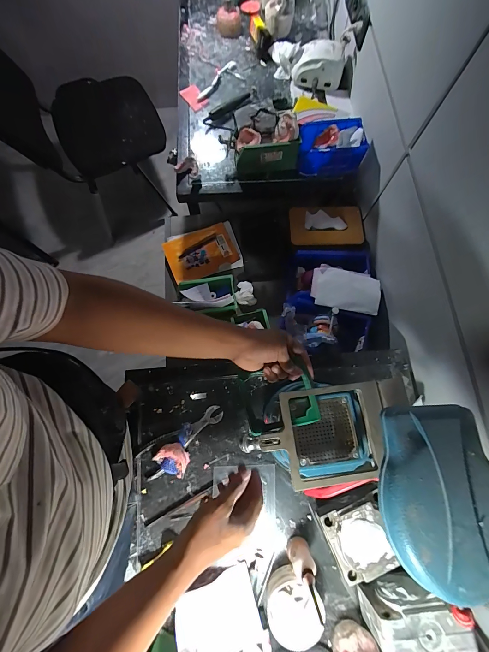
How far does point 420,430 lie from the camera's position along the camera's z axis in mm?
344

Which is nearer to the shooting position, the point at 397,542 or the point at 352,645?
the point at 397,542

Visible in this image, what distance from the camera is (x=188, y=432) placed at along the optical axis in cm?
59.1

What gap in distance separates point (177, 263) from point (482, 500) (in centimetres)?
82.7

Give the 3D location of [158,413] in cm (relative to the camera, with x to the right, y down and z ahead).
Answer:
(-18.4, 18.6, 62.1)

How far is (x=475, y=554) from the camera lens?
304mm

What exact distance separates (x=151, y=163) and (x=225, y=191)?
3.051ft

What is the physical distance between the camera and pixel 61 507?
27.9cm

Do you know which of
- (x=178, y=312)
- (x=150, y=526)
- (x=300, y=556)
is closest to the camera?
(x=178, y=312)

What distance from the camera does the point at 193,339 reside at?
0.45 metres

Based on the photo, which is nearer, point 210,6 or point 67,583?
point 67,583

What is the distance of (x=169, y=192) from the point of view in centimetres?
161.6

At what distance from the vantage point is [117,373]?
63.7 cm

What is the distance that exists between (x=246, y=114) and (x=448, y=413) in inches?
30.29

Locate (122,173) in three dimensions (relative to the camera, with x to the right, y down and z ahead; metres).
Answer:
(-0.491, -0.613, 1.171)

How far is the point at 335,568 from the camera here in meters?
0.55

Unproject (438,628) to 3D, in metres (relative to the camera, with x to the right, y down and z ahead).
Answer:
(0.289, 0.452, 0.436)

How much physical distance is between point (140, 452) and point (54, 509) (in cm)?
33.0

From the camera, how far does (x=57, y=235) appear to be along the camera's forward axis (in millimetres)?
1554

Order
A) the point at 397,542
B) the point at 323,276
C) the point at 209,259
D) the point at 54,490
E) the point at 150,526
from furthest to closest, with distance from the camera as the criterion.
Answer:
the point at 209,259
the point at 323,276
the point at 150,526
the point at 397,542
the point at 54,490

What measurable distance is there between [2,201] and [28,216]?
0.769 feet

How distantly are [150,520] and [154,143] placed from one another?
127.2 cm

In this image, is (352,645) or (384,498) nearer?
(384,498)
